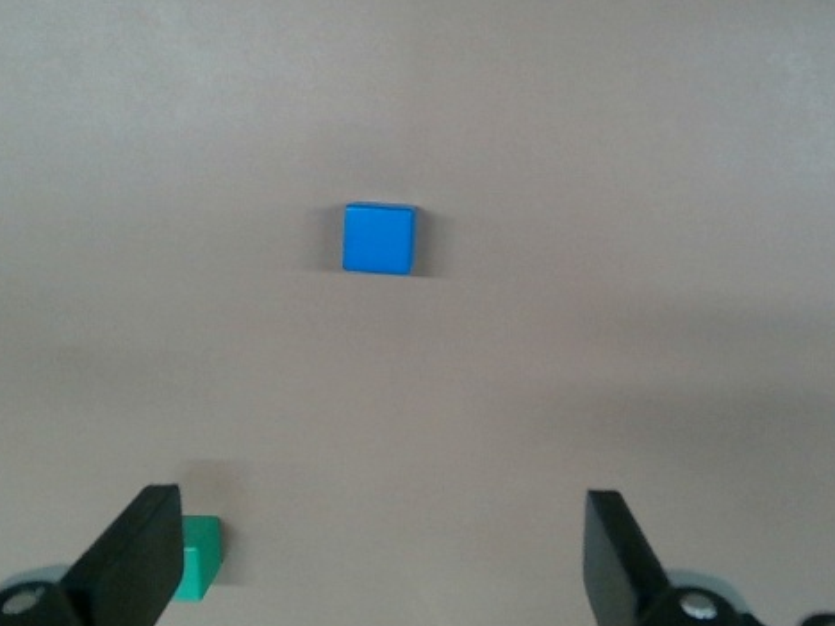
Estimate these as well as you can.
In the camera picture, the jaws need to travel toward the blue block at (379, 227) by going up.
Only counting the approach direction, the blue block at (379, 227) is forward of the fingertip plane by 36.0 centimeters.
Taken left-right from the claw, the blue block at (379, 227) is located 2.8 centimeters to the left.
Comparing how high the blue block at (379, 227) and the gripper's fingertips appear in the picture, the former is higher.
